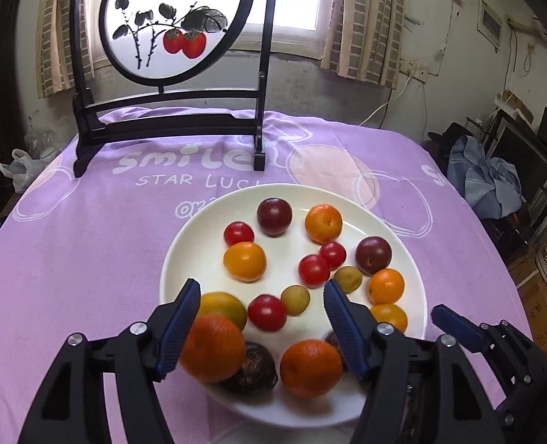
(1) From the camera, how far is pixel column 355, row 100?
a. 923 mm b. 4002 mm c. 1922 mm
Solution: a. 923 mm
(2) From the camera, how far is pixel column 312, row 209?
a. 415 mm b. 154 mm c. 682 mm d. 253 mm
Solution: d. 253 mm
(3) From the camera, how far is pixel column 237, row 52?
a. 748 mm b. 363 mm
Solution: a. 748 mm
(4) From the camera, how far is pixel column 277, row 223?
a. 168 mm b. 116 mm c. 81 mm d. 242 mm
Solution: d. 242 mm
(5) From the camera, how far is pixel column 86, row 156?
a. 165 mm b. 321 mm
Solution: b. 321 mm
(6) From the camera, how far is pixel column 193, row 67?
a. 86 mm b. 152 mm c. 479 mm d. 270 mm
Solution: d. 270 mm
